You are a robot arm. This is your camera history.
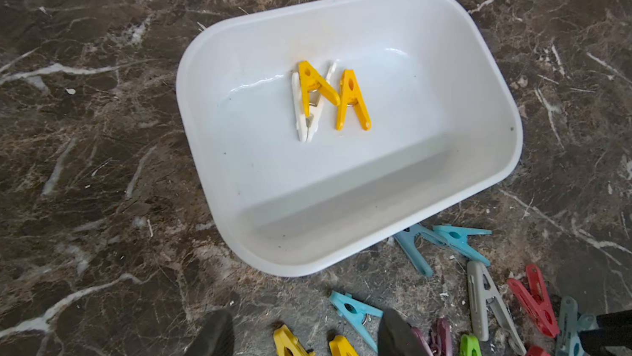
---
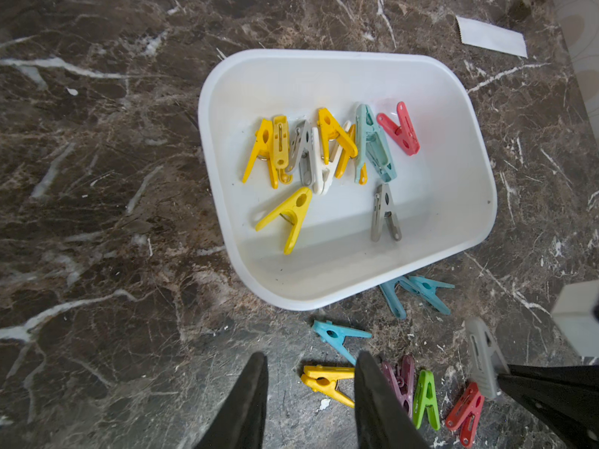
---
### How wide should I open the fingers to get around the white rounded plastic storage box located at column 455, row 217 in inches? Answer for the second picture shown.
6.7 inches or so.

